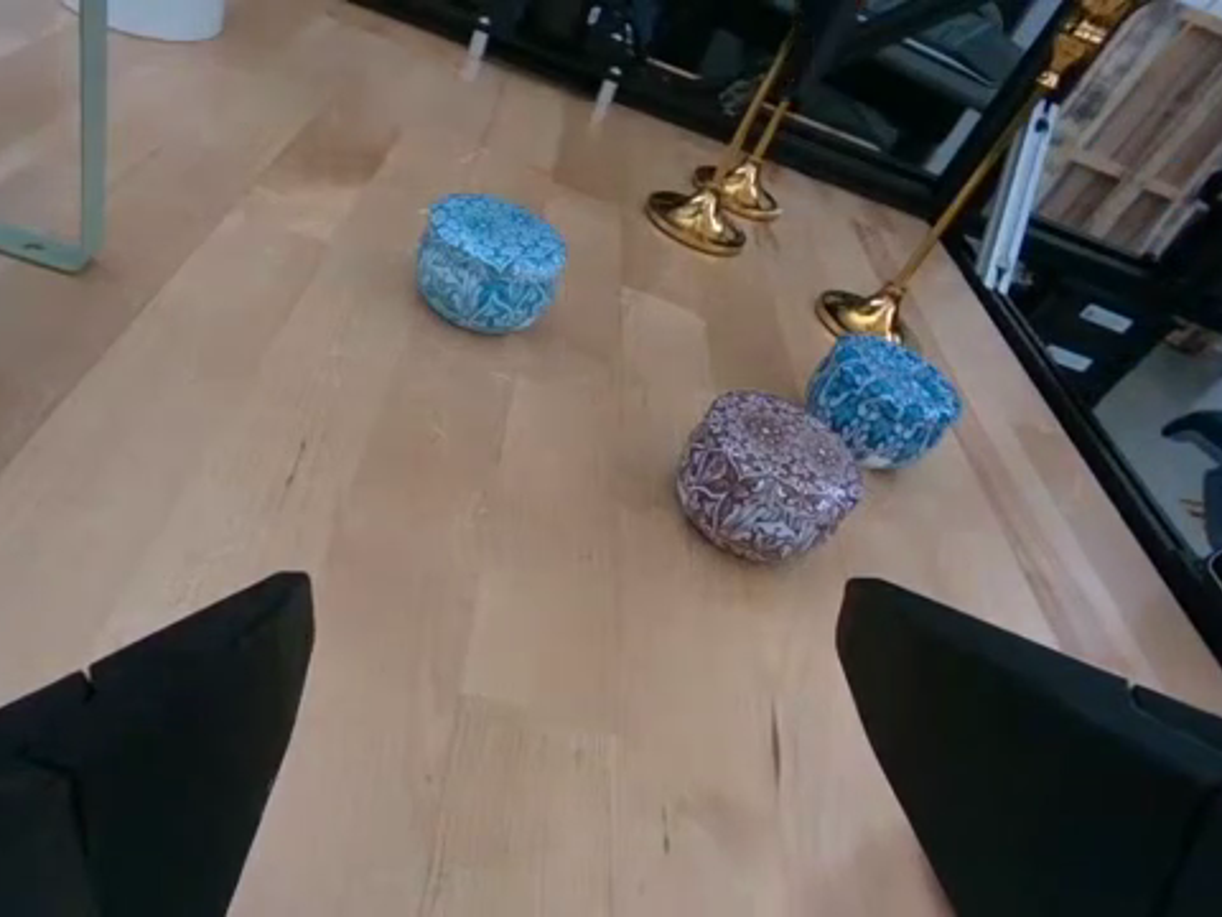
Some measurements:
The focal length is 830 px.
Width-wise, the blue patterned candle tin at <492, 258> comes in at 6.0 centimeters.
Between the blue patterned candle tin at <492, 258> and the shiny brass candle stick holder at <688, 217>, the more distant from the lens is the shiny brass candle stick holder.
